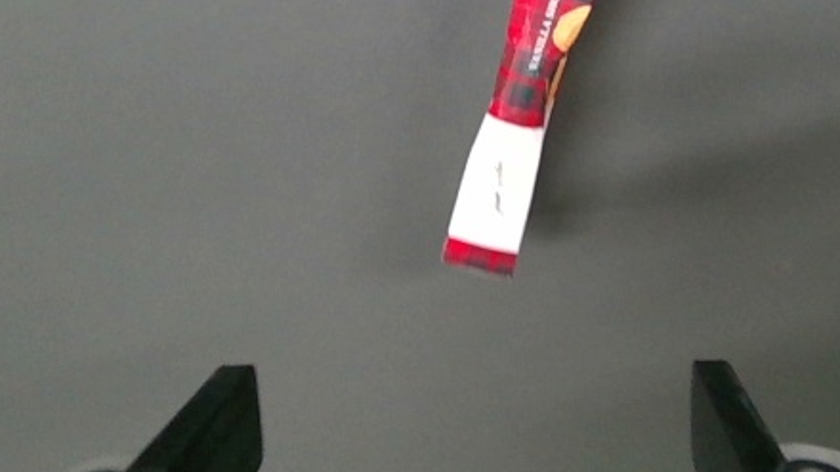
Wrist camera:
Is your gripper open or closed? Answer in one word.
Open

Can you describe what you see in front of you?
I see a plain grey surface with a red and white package on it, cut off by the top edge of the view. The package has a dark checked pattern on its red parts and some printed lettering. Two dark gripper fingers show at the bottom left and bottom right, with pale rounded parts beside them.

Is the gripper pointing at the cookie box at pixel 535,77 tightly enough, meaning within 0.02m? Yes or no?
no

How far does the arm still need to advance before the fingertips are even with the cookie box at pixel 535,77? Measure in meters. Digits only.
0.222

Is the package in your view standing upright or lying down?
Lying down

